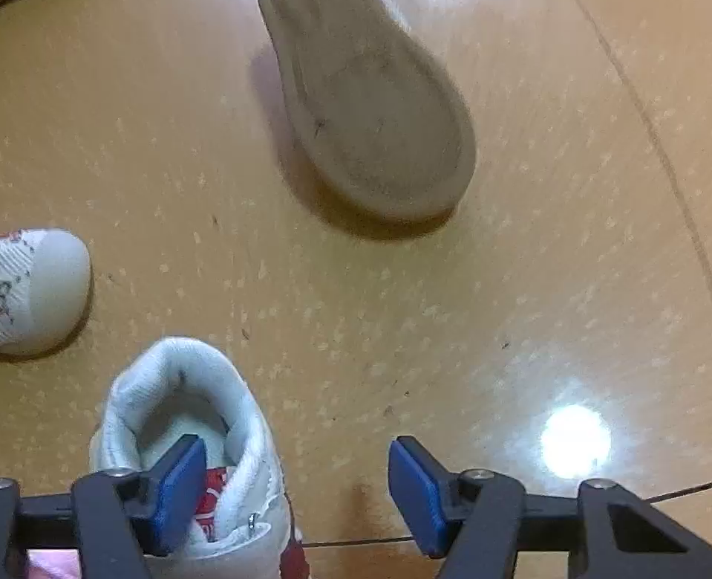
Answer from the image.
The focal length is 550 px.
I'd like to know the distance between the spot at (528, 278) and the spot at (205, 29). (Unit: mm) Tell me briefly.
Taking depth into account, the spot at (528, 278) and the spot at (205, 29) are 269 millimeters apart.
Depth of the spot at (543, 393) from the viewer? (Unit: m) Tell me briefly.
The spot at (543, 393) appears at a camera distance of 0.212 meters.
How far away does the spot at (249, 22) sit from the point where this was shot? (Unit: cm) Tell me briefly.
The camera is separated from the spot at (249, 22) by 34.0 centimeters.
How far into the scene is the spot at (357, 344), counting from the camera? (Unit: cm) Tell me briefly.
The estimated depth of the spot at (357, 344) from the camera is 23.1 centimeters.
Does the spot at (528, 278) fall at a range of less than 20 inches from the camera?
Yes
